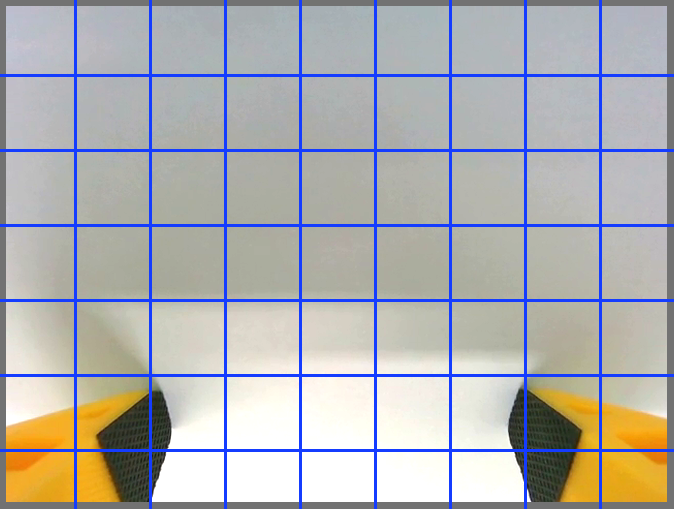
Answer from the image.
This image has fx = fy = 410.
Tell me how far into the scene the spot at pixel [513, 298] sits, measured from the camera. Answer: 7.5 cm
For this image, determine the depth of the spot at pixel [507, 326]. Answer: 7.8 cm
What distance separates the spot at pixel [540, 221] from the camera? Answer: 6.7 cm
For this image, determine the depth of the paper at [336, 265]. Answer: 7.1 cm
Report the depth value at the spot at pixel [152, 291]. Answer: 7.4 cm
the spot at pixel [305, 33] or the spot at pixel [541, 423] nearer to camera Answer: The spot at pixel [305, 33]
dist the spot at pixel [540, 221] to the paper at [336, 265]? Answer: 3.5 cm
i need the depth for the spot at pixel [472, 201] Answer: 6.5 cm
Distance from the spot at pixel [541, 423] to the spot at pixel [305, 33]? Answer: 8.0 cm
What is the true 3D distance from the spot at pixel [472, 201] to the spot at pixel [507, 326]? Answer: 2.8 cm
